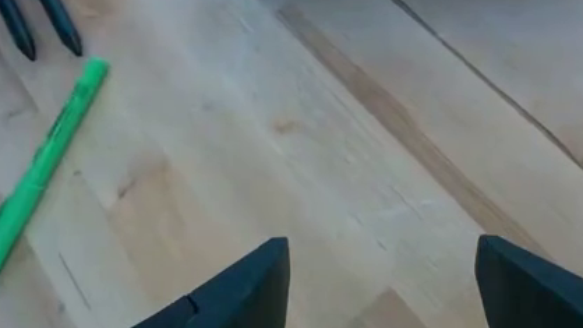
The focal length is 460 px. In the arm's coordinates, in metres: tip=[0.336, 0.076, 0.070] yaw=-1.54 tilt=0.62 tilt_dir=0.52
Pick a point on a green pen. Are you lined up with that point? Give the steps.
Green pen: at (34, 179)
Where the gripper would land if it went straight down: (440, 263)
Offset right in the image ≈ -0.206 m
Offset up in the image ≈ 0.042 m
Image right, in the arm's axes = (cos(yaw), sin(yaw)) = (cos(-1.54), sin(-1.54)) = (0.031, -1.000)
Image up, in the arm's axes = (-sin(yaw), cos(yaw)) = (1.000, 0.031)
Move = offset right × image right + offset up × image up = -0.206 × (0.031, -1.000) + 0.042 × (1.000, 0.031) = (0.036, 0.207) m
Goal = tip + move = (0.336, 0.076) + (0.036, 0.207) = (0.372, 0.283) m
Length of the move = √(0.036² + 0.207²) = 0.210 m
Lined up (within 0.02 m)? 0.210 ≥ 0.02, so no
